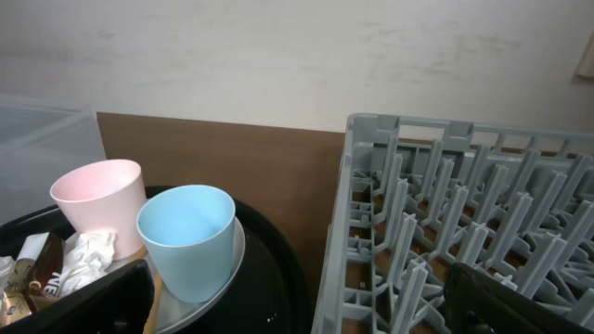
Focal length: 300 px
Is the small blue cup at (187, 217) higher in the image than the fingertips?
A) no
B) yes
B)
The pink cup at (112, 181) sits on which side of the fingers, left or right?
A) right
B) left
B)
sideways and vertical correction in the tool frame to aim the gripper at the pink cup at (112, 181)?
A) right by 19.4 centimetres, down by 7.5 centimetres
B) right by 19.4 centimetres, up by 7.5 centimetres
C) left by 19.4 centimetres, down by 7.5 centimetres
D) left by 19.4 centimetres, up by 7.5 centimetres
C)
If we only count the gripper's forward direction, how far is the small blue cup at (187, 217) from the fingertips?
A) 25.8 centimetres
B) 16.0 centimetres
B)
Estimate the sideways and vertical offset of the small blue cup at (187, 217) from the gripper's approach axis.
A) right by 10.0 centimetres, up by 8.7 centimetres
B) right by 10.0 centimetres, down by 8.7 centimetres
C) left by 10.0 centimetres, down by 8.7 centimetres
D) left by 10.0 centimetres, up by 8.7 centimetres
C)
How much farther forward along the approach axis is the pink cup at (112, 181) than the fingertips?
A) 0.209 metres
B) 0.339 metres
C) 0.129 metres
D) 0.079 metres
A)
